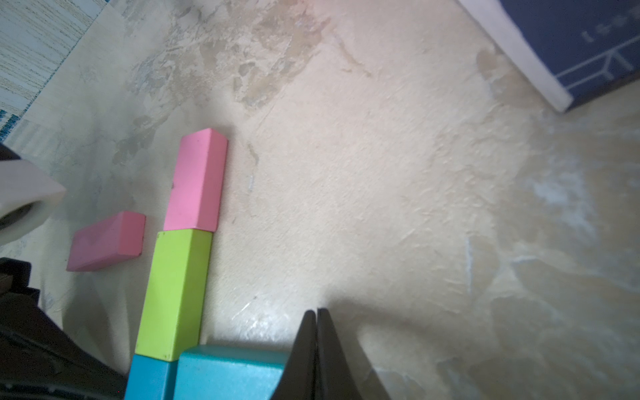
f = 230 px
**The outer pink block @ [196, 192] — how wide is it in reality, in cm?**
3.1 centimetres.

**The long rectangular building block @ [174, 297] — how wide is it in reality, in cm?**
3.4 centimetres.

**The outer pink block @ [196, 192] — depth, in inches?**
5.2 inches.

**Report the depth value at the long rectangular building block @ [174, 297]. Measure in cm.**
11.8 centimetres.

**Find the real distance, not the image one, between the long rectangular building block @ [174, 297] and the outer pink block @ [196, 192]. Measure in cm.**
5.4 centimetres.

